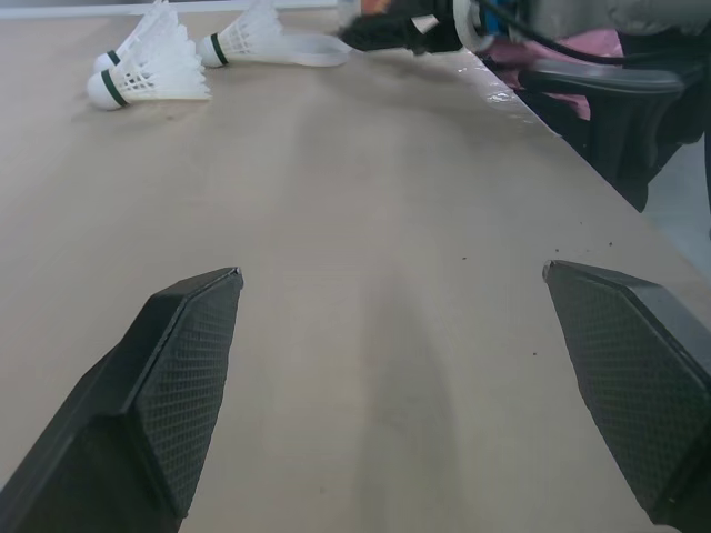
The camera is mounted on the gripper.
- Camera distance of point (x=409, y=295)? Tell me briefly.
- Point (x=409, y=295) appears at a camera distance of 19 cm.
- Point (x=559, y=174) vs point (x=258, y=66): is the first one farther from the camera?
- no
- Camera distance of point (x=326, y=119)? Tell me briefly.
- Measured from the camera, point (x=326, y=119) is 32 cm away.
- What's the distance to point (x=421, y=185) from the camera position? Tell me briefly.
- The distance between the lens and point (x=421, y=185) is 25 cm.
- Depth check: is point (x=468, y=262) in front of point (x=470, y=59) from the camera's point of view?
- yes
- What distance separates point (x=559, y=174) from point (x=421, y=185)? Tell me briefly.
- Straight-line distance, point (x=559, y=174) to point (x=421, y=185): 9 cm.
